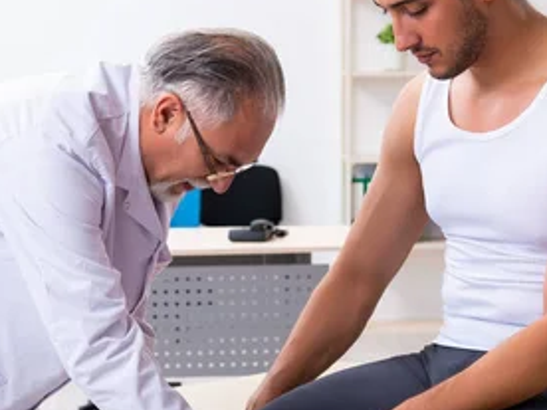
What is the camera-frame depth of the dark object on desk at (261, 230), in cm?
378.2
